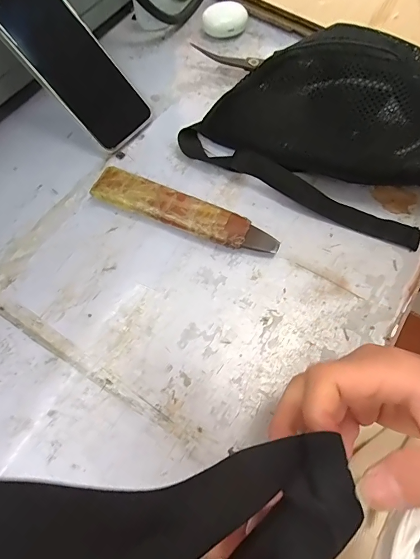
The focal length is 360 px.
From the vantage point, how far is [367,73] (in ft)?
0.991

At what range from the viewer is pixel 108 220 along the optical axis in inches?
14.03

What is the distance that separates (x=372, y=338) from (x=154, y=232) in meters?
0.223

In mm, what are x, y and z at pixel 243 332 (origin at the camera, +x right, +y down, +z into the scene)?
(29, 46, 312)

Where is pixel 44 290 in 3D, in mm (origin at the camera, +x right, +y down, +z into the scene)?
(-150, 10, 323)

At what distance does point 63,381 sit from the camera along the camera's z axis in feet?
0.964

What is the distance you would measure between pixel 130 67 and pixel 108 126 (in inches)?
4.65

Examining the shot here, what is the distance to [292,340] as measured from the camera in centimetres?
30.8

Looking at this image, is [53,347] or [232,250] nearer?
[53,347]

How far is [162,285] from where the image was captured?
0.329m

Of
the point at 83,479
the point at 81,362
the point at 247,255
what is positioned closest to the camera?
the point at 83,479

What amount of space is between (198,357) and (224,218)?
13.1cm

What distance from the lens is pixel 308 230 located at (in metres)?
0.354

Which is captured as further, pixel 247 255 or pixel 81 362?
pixel 247 255

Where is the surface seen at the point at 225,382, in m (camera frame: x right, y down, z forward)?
(0.013, 0.086, 0.295)

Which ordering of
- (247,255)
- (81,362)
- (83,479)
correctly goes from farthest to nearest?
(247,255), (81,362), (83,479)

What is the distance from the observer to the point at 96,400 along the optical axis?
0.946 feet

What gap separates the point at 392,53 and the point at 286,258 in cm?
19.0

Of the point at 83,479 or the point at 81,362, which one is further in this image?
the point at 81,362

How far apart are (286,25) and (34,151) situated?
1.167 feet

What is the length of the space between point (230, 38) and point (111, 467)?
51.0 cm

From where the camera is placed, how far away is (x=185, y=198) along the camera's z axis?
0.348 metres

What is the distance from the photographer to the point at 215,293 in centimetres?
32.7
